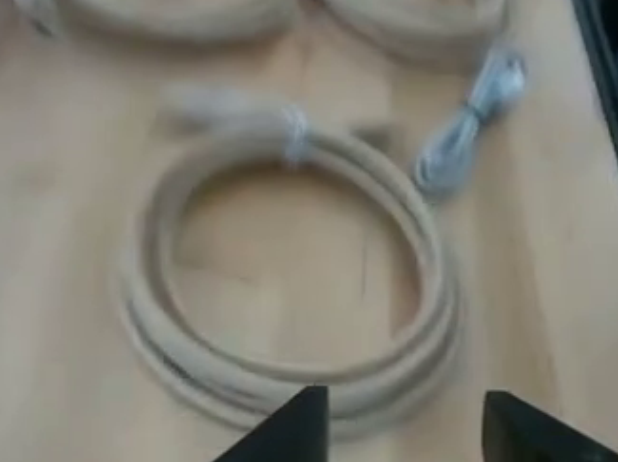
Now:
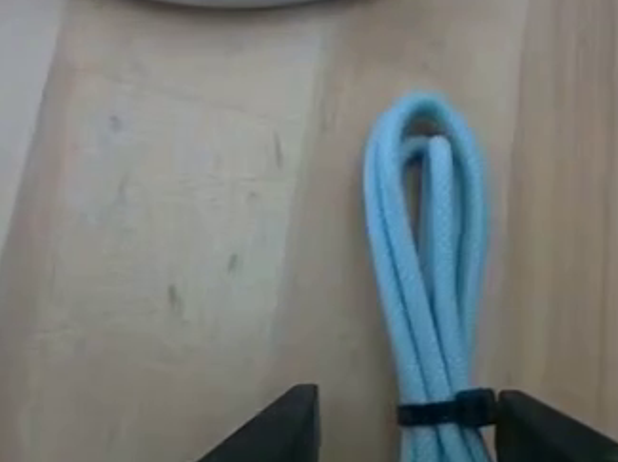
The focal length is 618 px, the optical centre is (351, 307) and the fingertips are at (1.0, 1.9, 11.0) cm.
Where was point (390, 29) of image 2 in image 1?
[425, 434]
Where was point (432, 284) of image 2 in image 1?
out of view
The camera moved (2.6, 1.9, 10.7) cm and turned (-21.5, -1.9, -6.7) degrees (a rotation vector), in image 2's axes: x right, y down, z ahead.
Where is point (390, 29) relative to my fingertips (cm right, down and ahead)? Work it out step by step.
Same point in image 1: (425, 434)
Lens distortion: small
With the camera's turn undone = (425, 434) rotated by (21.5, 1.9, 6.7) degrees = (444, 209)
Shift in y = 209 - 29 = 180 px
Pixels from centre = 209 - 307 = -98 px
Depth = (focal length * move down - pixels from centre * move ahead) / shift = (618 * 1.9 - (-98) * 10.7) / 180 = (1174.2 - (-1048.6)) / 180 = 2222.8 / 180 = 12.3 cm
Right of the camera = (x - centre x) * depth / focal length = (390 - 351) * 12.3 / 618 = 0.8 cm
Down from the camera = (y - centre y) * depth / focal length = (29 - 307) * 12.3 / 618 = -5.5 cm
From the fingertips = (right, down, depth) - fingertips = (0.8, -5.5, 12.3) - (1.0, 1.9, 11.0) = (-0.2, -7.4, 1.3) cm
Between the fingers? no
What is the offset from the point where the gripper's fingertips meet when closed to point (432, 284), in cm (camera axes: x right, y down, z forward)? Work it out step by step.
Same point in image 1: out of view, so can't triangulate
Estimated depth ~ 11.2 cm
Right of the camera = (x - centre x) * depth / focal length = (432 - 351) * 11.2 / 618 = 1.5 cm
Down from the camera = (y - centre y) * depth / focal length = (284 - 307) * 11.2 / 618 = -0.4 cm
From the fingertips = (right, down, depth) - fingertips = (1.5, -0.4, 11.2) - (1.0, 1.9, 11.0) = (0.5, -2.3, 0.2) cm
Between the fingers? no
